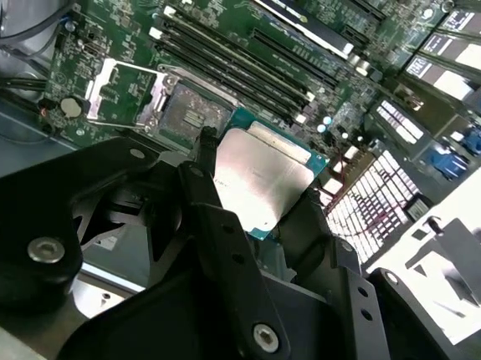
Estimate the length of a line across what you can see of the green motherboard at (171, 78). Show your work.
Real span ≈ 31.7 cm
Edge pixels: (49, 78), (384, 78)
Span in pixels = 384 − 49 = 335 px
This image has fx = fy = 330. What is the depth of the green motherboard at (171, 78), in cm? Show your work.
Depth = focal length × real span ÷ span in pixels = 330 × 31.7 ÷ 335 = 31.2 cm
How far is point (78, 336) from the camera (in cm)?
5.7
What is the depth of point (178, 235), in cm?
9.3
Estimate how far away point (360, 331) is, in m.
0.076
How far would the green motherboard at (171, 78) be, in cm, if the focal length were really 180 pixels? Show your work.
Depth = focal length × real span ÷ span in pixels = 180 × 31.7 ÷ 335 = 17.0 cm
